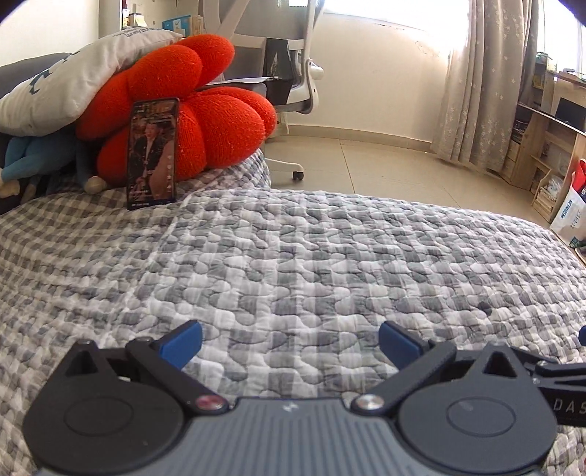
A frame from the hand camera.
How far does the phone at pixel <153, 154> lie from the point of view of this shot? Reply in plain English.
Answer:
Its depth is about 33.5cm.
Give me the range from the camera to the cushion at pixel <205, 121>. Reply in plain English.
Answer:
The depth is 38.1cm.
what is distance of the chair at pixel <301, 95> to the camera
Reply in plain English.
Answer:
The chair at pixel <301, 95> sits about 92.4cm away.
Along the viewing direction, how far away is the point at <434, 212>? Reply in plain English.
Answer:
The depth is 36.0cm.
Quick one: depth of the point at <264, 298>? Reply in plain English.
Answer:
23.2cm, roughly.
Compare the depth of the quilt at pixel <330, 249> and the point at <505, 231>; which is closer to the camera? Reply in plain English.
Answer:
The quilt at pixel <330, 249> is in front.
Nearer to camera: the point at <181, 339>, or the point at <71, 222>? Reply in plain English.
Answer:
I'd say the point at <181, 339>.
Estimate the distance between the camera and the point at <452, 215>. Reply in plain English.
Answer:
The depth is 35.7cm.
